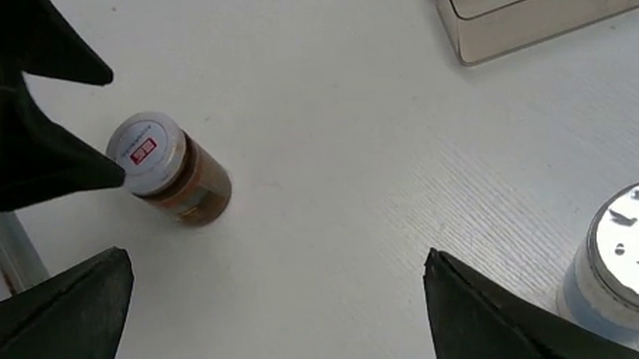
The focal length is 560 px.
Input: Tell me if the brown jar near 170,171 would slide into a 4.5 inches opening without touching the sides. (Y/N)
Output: Y
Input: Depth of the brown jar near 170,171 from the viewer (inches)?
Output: About 15.6 inches
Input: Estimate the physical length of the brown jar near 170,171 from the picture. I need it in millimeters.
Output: About 108 millimeters
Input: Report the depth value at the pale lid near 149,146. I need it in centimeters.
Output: About 40.1 centimeters
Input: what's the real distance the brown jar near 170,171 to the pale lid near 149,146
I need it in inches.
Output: About 1.0 inches
